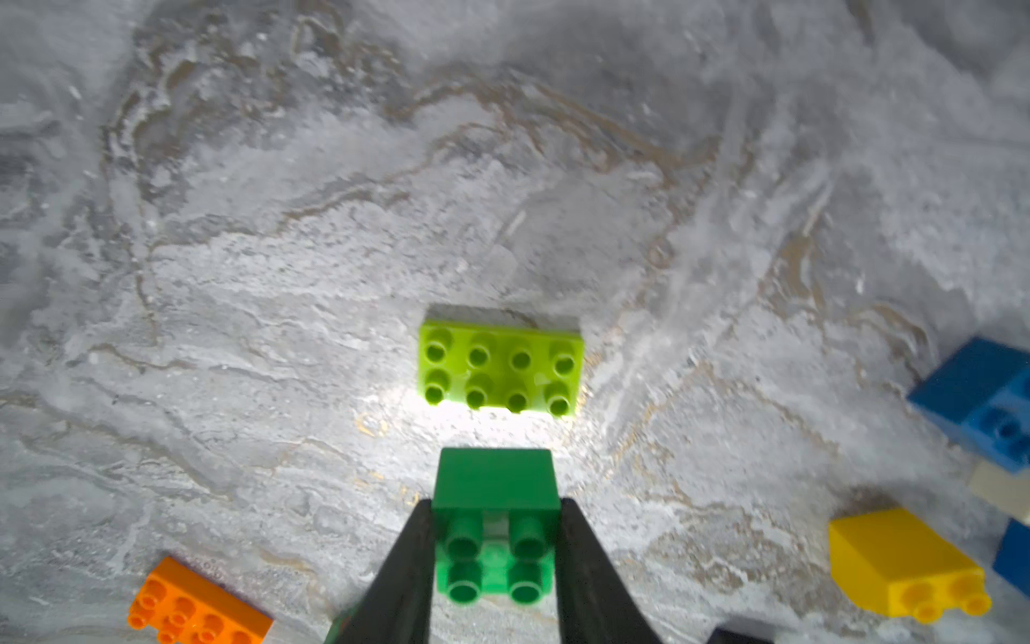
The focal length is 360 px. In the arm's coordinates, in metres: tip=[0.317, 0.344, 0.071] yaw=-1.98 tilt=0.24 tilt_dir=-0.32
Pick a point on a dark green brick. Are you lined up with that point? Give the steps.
Dark green brick: at (496, 481)
Where the gripper would land: (501, 521)
Error right in the image ≈ -0.001 m
Error up in the image ≈ 0.013 m
Image right, in the arm's axes = (cos(yaw), sin(yaw)) = (cos(-1.98), sin(-1.98)) = (-0.398, -0.917)
Image up, in the arm's axes = (-sin(yaw), cos(yaw)) = (0.917, -0.398)
Move = error right × image right + error up × image up = -0.001 × (-0.398, -0.917) + 0.013 × (0.917, -0.398) = (0.012, -0.004) m
New position = tip + move = (0.317, 0.344) + (0.012, -0.004) = (0.329, 0.340) m
Length of the move = √(0.012² + (-0.004)²) = 0.013 m
Lined up (within 0.02 m)? 0.013 < 0.02, so yes
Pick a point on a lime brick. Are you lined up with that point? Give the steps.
Lime brick: at (501, 366)
Where the gripper would land: (501, 521)
Error right in the image ≈ -0.001 m
Error up in the image ≈ 0.022 m
Image right, in the arm's axes = (cos(yaw), sin(yaw)) = (cos(-1.98), sin(-1.98)) = (-0.398, -0.917)
Image up, in the arm's axes = (-sin(yaw), cos(yaw)) = (0.917, -0.398)
Move = error right × image right + error up × image up = -0.001 × (-0.398, -0.917) + 0.022 × (0.917, -0.398) = (0.021, -0.008) m
New position = tip + move = (0.317, 0.344) + (0.021, -0.008) = (0.338, 0.336) m
Length of the move = √(0.021² + (-0.008)²) = 0.022 m
Lined up (within 0.02 m)? 0.022 ≥ 0.02, so no
